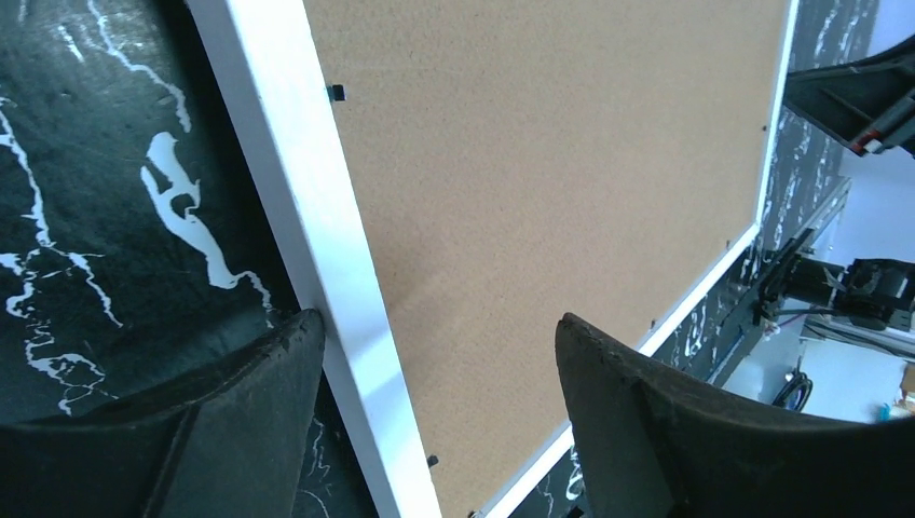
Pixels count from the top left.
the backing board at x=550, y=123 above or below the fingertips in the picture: above
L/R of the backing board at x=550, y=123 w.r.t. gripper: right
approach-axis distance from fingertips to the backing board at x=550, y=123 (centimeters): 11.8
